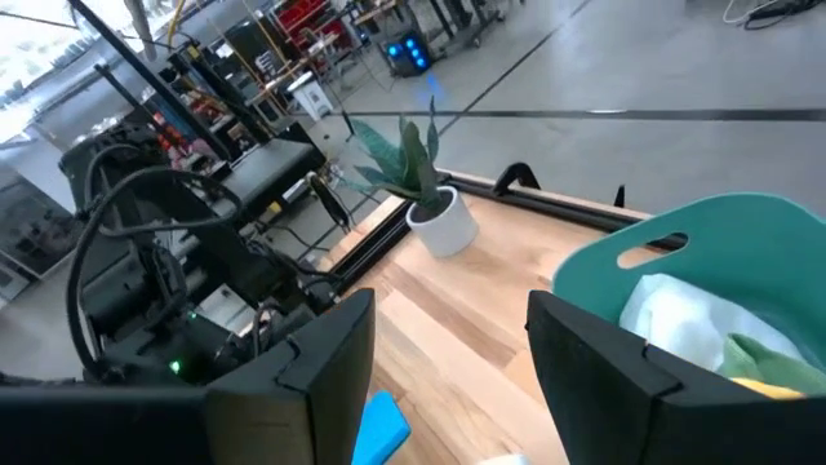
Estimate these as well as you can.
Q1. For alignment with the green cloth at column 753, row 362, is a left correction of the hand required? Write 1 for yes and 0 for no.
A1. 0

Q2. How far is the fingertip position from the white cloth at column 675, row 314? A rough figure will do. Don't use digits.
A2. Thirty centimetres.

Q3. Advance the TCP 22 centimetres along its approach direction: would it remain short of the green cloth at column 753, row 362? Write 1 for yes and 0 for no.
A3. 0

